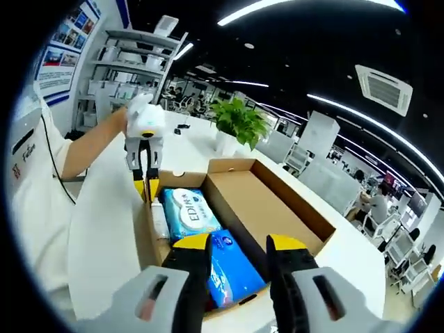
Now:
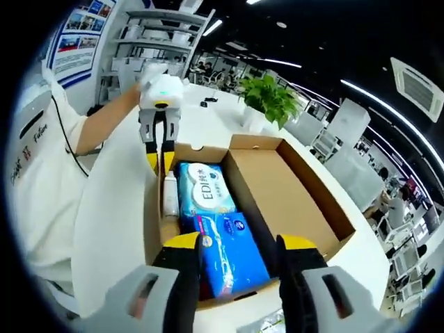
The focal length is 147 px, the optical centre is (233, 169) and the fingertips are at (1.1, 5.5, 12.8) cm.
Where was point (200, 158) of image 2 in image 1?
[182, 184]
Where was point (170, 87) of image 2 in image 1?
[155, 118]
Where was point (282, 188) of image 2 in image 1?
[261, 204]
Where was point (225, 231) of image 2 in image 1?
[216, 247]
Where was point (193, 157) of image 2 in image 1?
[175, 183]
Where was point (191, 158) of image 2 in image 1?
[174, 184]
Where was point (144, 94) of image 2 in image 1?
[131, 124]
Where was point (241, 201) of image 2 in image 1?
[225, 219]
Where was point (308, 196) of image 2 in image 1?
[287, 209]
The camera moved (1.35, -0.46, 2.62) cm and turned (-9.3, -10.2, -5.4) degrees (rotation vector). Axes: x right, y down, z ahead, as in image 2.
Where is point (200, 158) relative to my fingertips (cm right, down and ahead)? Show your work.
Same point in image 1: (182, 184)
Lens distortion: too large to triangulate
Estimated depth ≈ 33.4 cm
Right of the camera = (x − centre x) × depth / focal length = (200 − 233) × 33.4 / 147 = -7.5 cm
Down from the camera = (y − centre y) × depth / focal length = (158 − 169) × 33.4 / 147 = -2.5 cm
From the fingertips = (right, down, depth) − fingertips = (-7.5, -2.5, 33.4) − (1.1, 5.5, 12.8) = (-8.6, -8.0, 20.6) cm
Between the fingers? no
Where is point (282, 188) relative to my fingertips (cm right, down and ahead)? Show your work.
Same point in image 1: (261, 204)
Lens distortion: small
Without the rotation = (261, 204) rotated by (9.3, 10.2, 5.4) degrees = (286, 184)
Shift in x = 286 − 282 = 4 px, too small to triangulate
Estimated depth ≈ 29.0 cm
Right of the camera ≈ 10.2 cm
Down from the camera ≈ 3.9 cm
From the fingertips = (right, down, depth) − fingertips = (10.2, 3.9, 29.0) − (1.1, 5.5, 12.8) = (9.1, -1.6, 16.2) cm
Between the fingers? no
